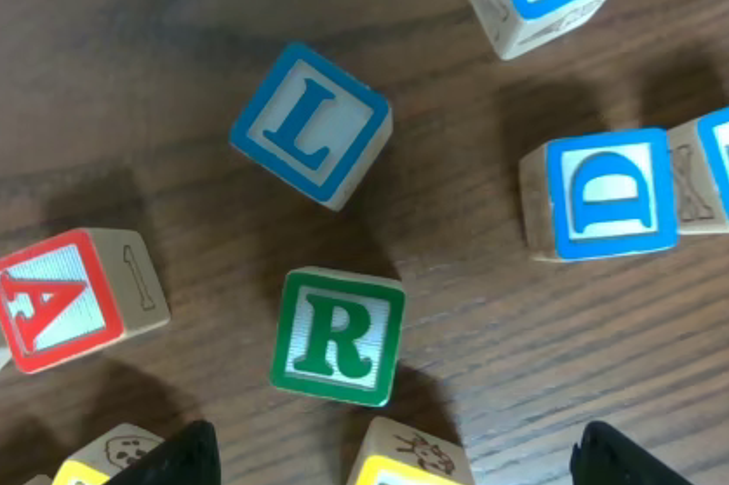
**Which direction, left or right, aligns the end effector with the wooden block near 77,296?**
left

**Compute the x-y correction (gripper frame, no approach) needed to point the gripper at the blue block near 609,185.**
right: 5.4 centimetres / up: 2.6 centimetres

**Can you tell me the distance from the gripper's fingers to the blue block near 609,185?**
8.6 centimetres

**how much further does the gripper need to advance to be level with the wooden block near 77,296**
4.9 centimetres

